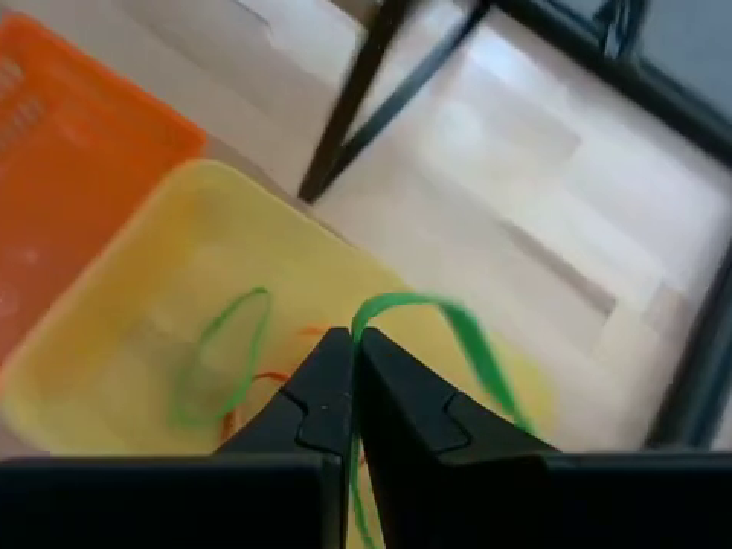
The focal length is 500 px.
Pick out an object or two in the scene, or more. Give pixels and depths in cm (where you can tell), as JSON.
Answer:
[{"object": "green rubber band", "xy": [443, 330]}, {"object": "yellow tray", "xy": [136, 305], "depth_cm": 24.1}]

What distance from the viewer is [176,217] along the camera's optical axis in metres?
0.228

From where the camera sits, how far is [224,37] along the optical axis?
30.2 cm

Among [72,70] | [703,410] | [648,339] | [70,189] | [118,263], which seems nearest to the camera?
[118,263]

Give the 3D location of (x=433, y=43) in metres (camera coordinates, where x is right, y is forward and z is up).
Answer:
(0.045, 0.338, 0.155)

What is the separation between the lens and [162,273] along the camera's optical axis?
0.813 feet

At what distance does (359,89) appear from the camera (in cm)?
17.6

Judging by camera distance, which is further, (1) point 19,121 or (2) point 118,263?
(1) point 19,121

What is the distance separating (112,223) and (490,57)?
26.6 cm

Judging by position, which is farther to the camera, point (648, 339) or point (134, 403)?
point (648, 339)

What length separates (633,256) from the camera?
32.2cm

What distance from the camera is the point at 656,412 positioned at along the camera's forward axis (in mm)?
295

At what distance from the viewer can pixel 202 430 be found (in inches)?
9.22

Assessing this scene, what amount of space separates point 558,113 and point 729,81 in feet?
0.426

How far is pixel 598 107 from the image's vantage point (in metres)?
0.353

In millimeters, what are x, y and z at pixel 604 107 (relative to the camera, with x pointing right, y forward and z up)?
(162, 354, 114)

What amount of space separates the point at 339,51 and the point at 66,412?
262mm

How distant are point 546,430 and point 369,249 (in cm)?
13.6
